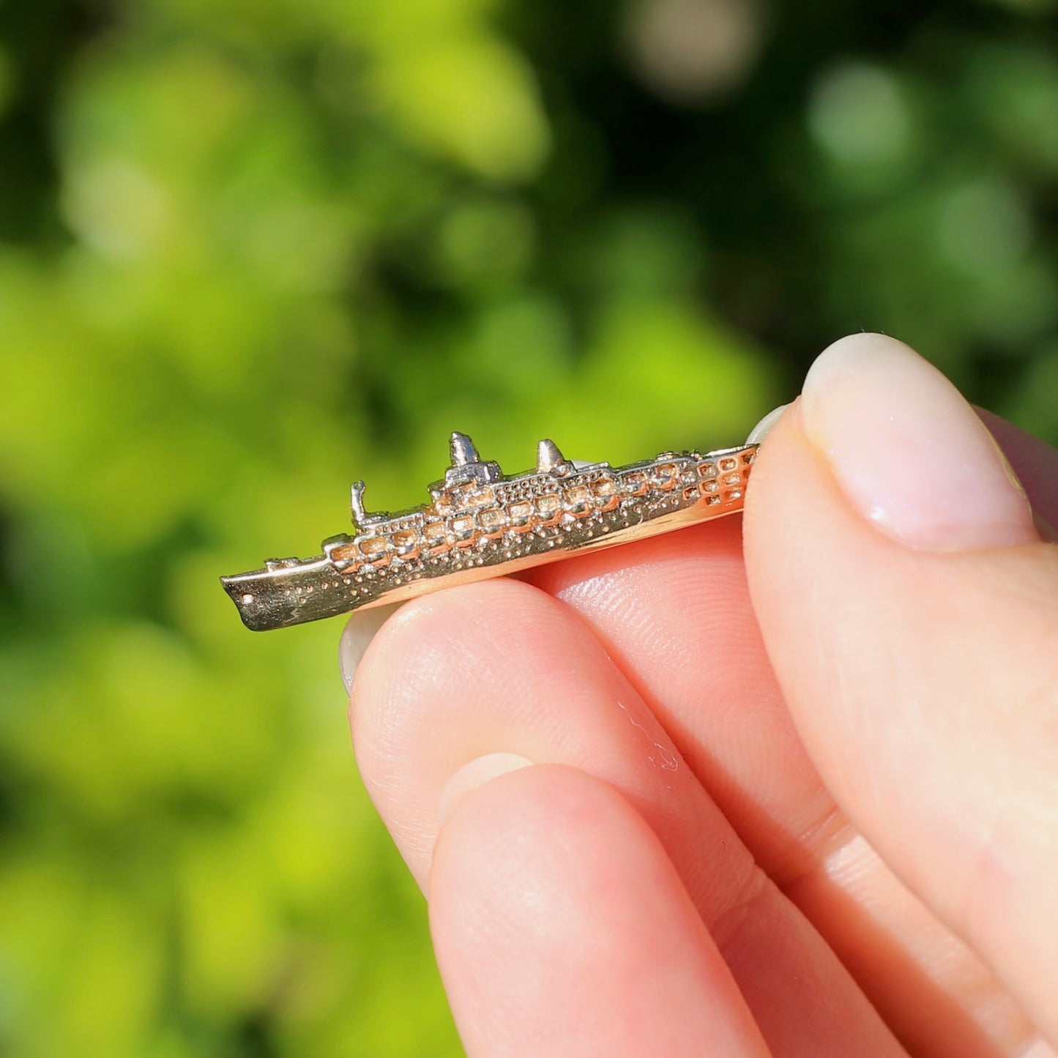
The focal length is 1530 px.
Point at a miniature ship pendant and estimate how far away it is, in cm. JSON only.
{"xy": [492, 530], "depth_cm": 8.4}
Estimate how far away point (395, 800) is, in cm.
8.6
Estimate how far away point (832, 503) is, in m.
0.07
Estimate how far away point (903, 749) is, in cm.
7.0
